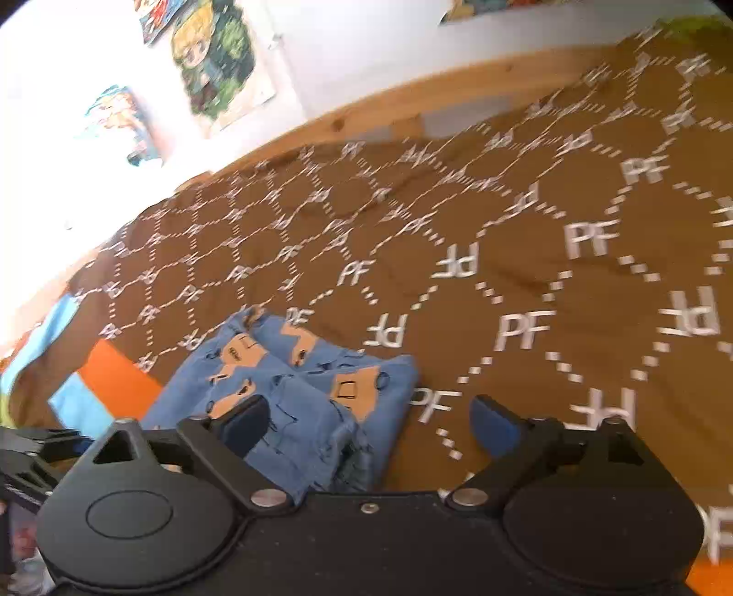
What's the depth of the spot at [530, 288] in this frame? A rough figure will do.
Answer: 19cm
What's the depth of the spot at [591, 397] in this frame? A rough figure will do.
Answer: 13cm
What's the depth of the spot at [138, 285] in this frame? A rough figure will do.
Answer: 42cm
